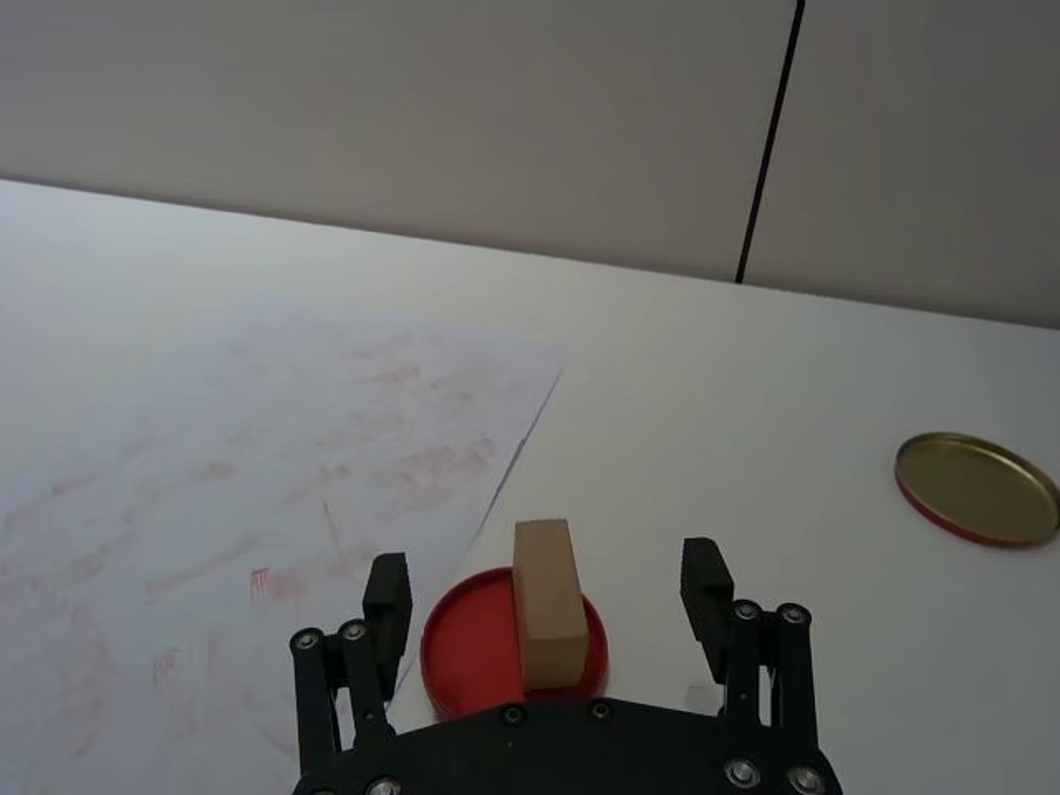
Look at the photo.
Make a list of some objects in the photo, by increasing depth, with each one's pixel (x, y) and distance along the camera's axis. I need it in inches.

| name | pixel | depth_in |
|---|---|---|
| wooden block | [549, 602] | 7.8 |
| red round lid | [469, 643] | 9.1 |
| white paper sheet | [158, 575] | 10.0 |
| gold metal lid | [974, 489] | 11.6 |

